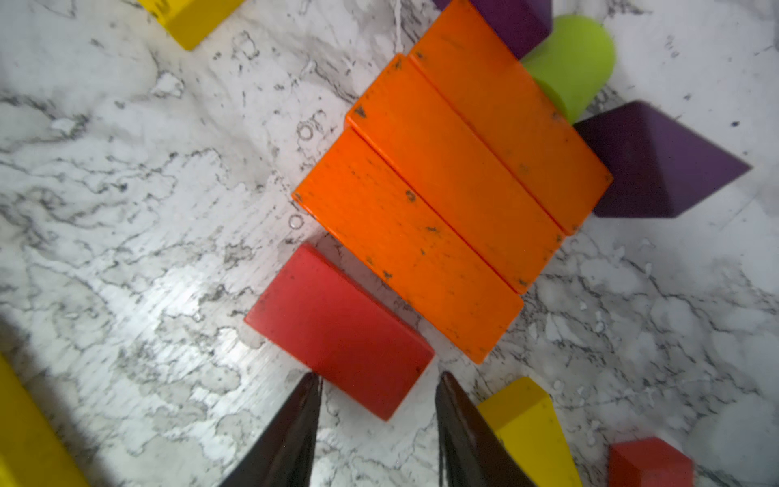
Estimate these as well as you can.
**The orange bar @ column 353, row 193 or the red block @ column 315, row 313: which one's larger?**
The orange bar

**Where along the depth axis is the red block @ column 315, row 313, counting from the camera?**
0.088 metres

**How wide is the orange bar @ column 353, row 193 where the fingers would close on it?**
0.028 metres

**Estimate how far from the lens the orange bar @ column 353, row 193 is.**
0.090 metres

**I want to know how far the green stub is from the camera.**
0.098 metres

